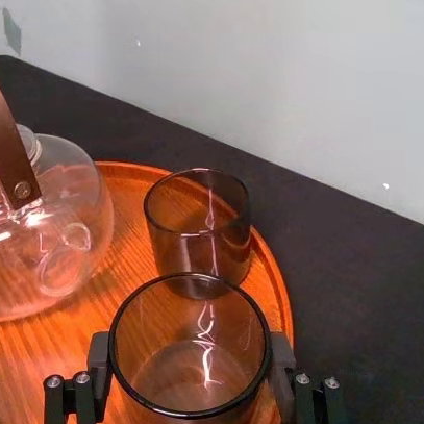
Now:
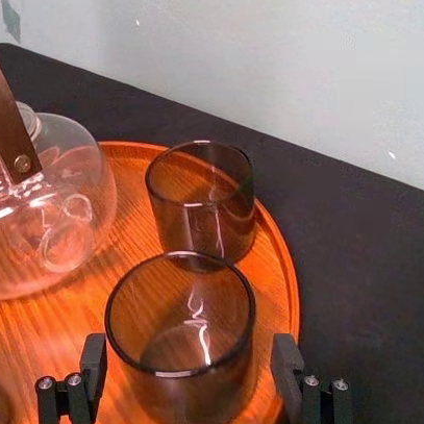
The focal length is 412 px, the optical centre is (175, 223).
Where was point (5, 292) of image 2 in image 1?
[0, 314]
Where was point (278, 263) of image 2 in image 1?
[272, 291]
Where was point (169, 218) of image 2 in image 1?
[166, 244]
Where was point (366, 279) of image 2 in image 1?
[358, 309]
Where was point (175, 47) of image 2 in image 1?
[174, 69]
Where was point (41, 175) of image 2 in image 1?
[40, 200]
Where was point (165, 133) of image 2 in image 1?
[162, 154]
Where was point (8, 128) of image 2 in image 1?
[10, 155]
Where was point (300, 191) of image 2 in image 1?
[295, 217]
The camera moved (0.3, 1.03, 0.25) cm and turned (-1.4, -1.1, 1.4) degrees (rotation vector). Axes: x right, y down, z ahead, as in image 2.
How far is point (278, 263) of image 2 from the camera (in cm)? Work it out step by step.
Match in image 1: (272, 291)
Lens distortion: small
Corrected for the turn = (272, 291) rotated by (1.4, 1.1, -1.4) degrees = (282, 279)
Parallax in y = 279 − 263 = 16 px
Pixels from centre = 279 − 223 = 56 px
Depth = (focal length × move down − pixels from centre × move ahead) ÷ parallax = (412 × 1.03 − 56 × 0.25) ÷ 16 = (424.36 − 14) ÷ 16 = 410.36 ÷ 16 = 25.6 cm
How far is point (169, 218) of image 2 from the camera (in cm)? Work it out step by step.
Match in image 1: (166, 244)
Lens distortion: small
Corrected for the turn = (166, 244) rotated by (1.4, 1.1, -1.4) degrees = (174, 234)
Parallax in y = 234 − 218 = 16 px
Pixels from centre = 234 − 223 = 11 px
Depth = (focal length × move down − pixels from centre × move ahead) ÷ parallax = (412 × 1.03 − 11 × 0.25) ÷ 16 = (424.36 − 2.75) ÷ 16 = 421.61 ÷ 16 = 26.4 cm
